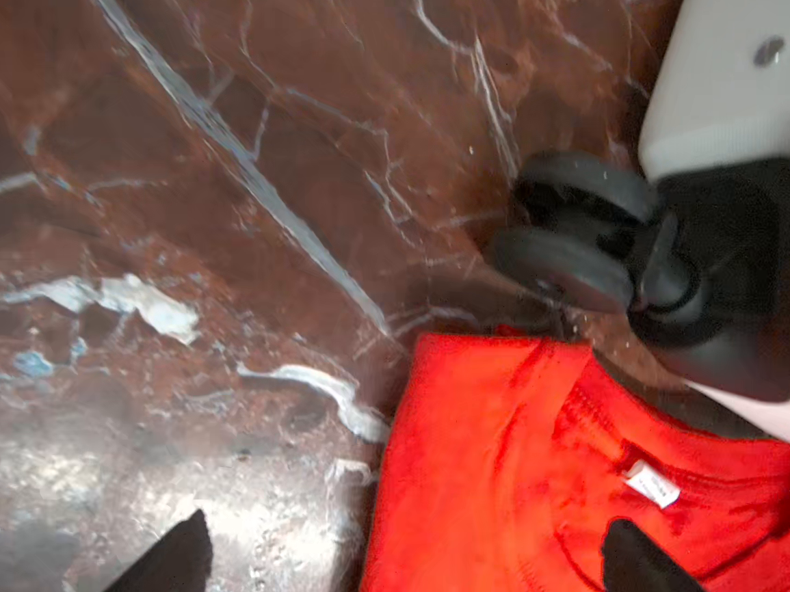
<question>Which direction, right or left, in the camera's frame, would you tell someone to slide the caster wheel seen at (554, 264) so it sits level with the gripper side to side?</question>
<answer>Left</answer>
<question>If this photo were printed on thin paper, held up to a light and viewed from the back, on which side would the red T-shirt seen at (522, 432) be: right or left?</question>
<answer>Left</answer>
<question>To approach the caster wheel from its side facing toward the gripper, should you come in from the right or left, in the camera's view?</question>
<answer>Left</answer>
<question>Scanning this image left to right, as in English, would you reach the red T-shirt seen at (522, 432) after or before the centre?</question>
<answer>After</answer>
